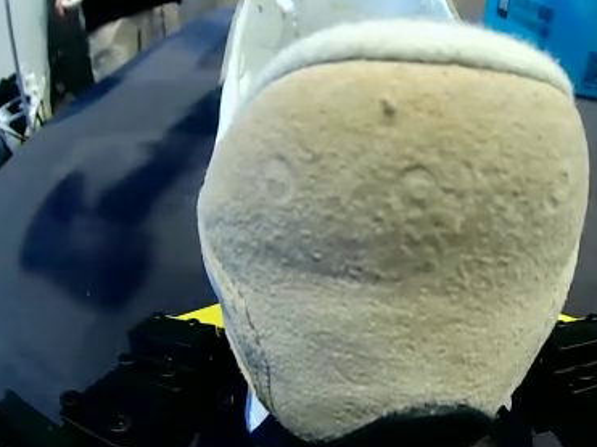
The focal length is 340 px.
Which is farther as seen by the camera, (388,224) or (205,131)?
(205,131)

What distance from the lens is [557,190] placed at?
0.040 m

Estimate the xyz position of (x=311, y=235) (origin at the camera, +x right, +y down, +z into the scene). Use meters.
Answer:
(0.002, 0.002, 0.049)

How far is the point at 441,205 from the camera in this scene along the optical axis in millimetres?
42

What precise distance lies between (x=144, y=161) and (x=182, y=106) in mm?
91

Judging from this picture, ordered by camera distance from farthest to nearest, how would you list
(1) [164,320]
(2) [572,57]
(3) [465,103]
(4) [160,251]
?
(2) [572,57] > (4) [160,251] > (1) [164,320] > (3) [465,103]

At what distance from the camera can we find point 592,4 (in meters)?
0.197

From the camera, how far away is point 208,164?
23.0 centimetres

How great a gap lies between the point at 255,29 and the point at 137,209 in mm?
145

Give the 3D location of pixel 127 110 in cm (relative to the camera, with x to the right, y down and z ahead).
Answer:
(-19.0, -11.1, 31.9)

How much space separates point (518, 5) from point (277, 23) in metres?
0.494

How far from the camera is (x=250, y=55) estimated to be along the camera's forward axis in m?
0.101

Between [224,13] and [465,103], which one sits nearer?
[465,103]

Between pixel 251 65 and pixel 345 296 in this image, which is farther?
pixel 251 65

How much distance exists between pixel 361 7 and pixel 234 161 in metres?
0.104

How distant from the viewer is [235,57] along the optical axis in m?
0.095

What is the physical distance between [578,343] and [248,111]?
85mm

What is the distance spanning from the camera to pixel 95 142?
27.6cm

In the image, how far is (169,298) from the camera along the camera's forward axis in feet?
0.506

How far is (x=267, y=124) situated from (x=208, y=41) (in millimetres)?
552

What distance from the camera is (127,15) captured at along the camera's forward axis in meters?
0.824

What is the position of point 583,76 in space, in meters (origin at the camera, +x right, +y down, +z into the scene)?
(0.321, -0.164, 0.259)

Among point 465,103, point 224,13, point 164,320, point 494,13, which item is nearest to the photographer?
point 465,103
